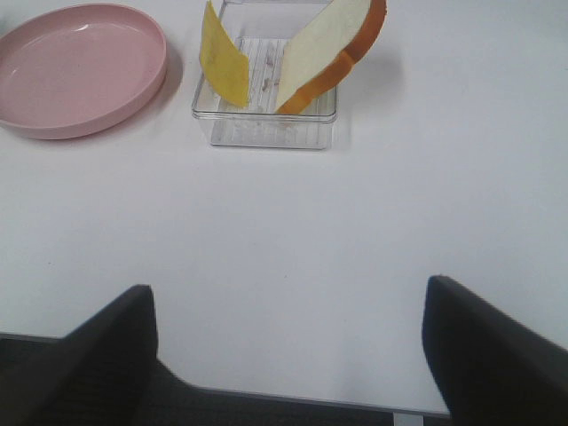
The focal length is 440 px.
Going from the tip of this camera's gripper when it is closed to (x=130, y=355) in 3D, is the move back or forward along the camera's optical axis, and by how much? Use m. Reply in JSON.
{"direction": "back", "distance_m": 0.020}

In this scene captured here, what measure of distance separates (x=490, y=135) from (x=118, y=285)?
0.362 metres

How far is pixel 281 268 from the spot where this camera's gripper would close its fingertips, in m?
0.242

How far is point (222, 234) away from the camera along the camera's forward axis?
1.254 feet

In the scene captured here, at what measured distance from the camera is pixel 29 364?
8.1 centimetres

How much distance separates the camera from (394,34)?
20.41 inches

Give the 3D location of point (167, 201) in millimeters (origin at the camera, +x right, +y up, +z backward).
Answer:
(-107, -3, -406)

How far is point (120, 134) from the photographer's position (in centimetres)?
45.5

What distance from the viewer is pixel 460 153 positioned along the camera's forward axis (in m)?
0.417

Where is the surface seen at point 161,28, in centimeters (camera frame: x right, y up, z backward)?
(-13.6, 18.8, -49.8)

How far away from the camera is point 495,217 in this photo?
37.7cm

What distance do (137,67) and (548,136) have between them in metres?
0.432

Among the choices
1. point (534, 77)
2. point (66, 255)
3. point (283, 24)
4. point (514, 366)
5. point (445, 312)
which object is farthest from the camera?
point (283, 24)

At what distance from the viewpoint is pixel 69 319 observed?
34.8 centimetres

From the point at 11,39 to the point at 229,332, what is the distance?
1.407 feet

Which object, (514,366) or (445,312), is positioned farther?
(445,312)

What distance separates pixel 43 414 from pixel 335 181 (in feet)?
1.160

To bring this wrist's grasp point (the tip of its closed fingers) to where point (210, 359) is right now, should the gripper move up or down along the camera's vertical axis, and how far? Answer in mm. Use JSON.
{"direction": "down", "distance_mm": 87}

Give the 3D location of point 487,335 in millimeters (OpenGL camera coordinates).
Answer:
(40, -27, -88)

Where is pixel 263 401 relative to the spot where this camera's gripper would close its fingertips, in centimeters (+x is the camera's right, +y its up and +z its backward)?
(-1.5, -11.0, -19.0)

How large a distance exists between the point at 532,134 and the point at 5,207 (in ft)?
1.628

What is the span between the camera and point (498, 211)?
38.0 cm

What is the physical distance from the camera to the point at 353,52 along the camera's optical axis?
1.226ft

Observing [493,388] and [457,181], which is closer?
[493,388]

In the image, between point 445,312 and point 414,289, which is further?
point 414,289

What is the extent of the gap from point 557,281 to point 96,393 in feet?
1.169

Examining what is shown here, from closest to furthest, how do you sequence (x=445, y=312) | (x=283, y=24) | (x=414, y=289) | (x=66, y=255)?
(x=445, y=312), (x=414, y=289), (x=66, y=255), (x=283, y=24)
